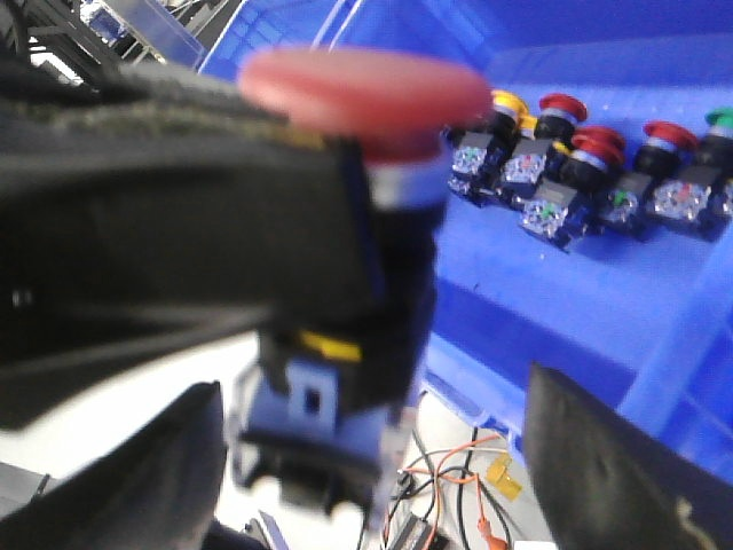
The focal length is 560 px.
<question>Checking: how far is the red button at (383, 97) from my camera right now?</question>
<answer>about 74 millimetres</answer>
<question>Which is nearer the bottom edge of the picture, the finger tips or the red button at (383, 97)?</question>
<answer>the finger tips</answer>
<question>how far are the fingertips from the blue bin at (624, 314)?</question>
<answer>about 316 millimetres</answer>
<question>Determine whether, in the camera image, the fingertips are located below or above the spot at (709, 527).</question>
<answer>above</answer>
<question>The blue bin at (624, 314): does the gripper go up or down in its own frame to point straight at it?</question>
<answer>down</answer>
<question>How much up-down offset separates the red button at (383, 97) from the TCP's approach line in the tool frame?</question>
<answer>up by 65 millimetres</answer>
